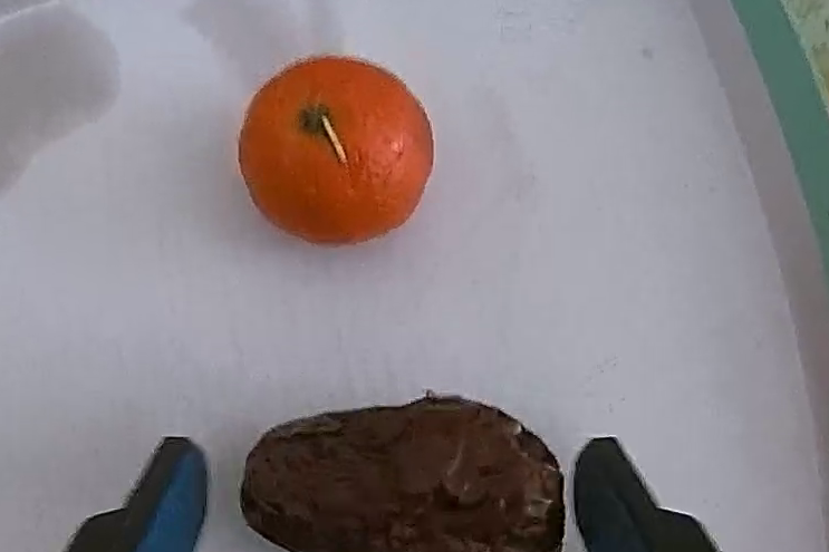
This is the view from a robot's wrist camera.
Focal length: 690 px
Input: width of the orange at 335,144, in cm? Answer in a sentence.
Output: Width-wise, the orange at 335,144 comes in at 3.5 cm.
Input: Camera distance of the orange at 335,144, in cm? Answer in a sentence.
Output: The depth of the orange at 335,144 is 11.6 cm.
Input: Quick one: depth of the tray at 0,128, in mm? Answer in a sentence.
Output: Relative to the camera, the tray at 0,128 sits at a depth of 150 mm.
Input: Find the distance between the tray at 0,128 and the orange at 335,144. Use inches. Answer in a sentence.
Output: The vector from the tray at 0,128 to the orange at 335,144 has a length of 3.8 in.
